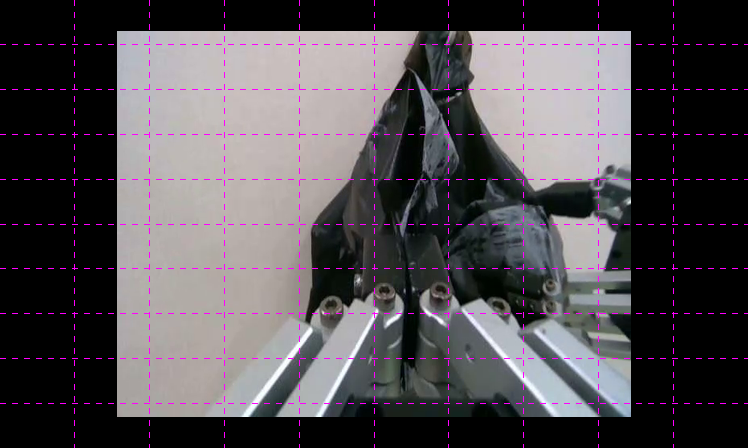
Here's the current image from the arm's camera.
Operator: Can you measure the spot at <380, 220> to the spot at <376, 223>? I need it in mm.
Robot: Close to 3 mm.
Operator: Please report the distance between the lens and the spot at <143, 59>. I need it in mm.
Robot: The depth is 233 mm.
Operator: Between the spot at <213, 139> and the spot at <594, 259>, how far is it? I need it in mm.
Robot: 623 mm or so.
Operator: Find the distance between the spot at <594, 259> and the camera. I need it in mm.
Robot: It's about 481 mm away.
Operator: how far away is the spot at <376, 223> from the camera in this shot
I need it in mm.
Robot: 145 mm or so.
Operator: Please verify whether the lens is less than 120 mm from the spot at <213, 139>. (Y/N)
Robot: N.
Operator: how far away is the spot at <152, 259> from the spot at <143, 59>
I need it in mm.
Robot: Around 141 mm.
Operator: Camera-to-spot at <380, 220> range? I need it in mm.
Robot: Estimated at 144 mm.
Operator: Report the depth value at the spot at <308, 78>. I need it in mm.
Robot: 280 mm or so.
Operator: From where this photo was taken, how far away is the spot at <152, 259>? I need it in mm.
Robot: Somewhere near 260 mm.
